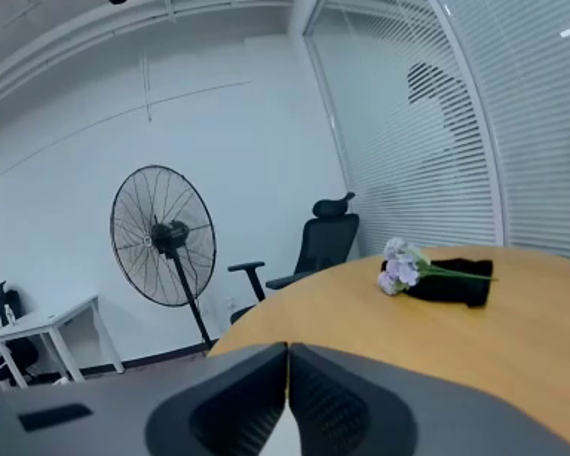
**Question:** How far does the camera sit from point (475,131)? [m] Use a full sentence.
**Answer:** The camera is separated from point (475,131) by 0.605 m.

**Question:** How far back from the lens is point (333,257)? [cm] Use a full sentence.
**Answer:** The camera is separated from point (333,257) by 129.1 cm.

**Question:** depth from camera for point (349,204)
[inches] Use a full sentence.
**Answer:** Looking through the camera, point (349,204) is about 67.8 in away.

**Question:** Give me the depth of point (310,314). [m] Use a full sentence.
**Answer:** The camera is separated from point (310,314) by 0.575 m.

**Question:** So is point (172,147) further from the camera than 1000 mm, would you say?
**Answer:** yep

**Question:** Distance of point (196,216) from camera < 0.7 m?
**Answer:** nope

